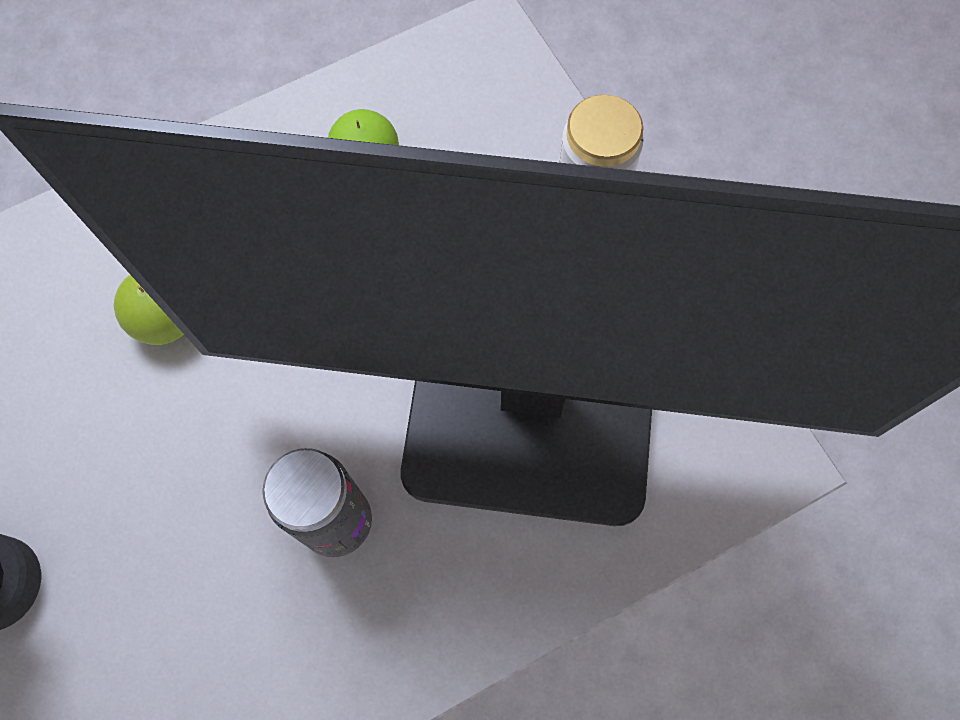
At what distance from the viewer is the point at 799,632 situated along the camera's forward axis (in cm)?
146.7

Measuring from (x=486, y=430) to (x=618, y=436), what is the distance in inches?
4.71

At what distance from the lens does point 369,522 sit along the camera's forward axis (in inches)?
31.09

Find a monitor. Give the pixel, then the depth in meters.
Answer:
(521, 293), 0.548 meters

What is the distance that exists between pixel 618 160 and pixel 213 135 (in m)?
0.43

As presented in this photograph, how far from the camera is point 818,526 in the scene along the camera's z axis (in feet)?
5.00

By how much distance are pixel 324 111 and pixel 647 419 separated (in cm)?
46.2

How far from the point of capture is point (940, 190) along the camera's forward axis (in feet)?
5.67

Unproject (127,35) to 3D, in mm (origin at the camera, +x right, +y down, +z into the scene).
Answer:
(-726, -668, 1870)

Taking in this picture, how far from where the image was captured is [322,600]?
31.00 inches

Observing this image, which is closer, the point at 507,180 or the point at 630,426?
the point at 507,180

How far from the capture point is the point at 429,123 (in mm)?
945

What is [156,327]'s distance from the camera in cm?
81.7

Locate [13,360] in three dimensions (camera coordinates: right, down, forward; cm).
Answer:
(-44.4, 0.0, 86.4)

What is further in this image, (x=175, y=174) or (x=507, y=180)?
(x=175, y=174)

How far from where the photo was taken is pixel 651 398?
0.71 m

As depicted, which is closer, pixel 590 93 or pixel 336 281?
pixel 336 281

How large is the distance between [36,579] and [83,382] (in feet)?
0.60
